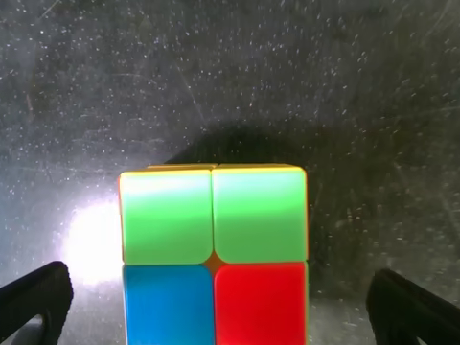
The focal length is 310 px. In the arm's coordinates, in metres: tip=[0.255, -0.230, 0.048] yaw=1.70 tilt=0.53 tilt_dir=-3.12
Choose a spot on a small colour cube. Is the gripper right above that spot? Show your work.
Small colour cube: pixel (213, 253)
Going straight down, the gripper lands at: (223, 268)
Offset right in the picture ≈ -0.002 m
Offset up in the picture ≈ 0.007 m
Picture right, in the arm's axes = (cos(yaw), sin(yaw)) = (cos(1.70), sin(1.70)) = (-0.129, 0.992)
Picture up, in the arm's axes = (-sin(yaw), cos(yaw)) = (-0.992, -0.129)
Move = offset right * picture right + offset up * picture up = -0.002 * (-0.129, 0.992) + 0.007 * (-0.992, -0.129) = (-0.007, -0.003) m
Goal = tip + move = (0.255, -0.230) + (-0.007, -0.003) = (0.248, -0.233) m
Distance to move = sqrt((-0.007)^2 + (-0.003)^2) = 0.008 m
Lined up (within 0.02 m)? 0.008 < 0.02, so yes
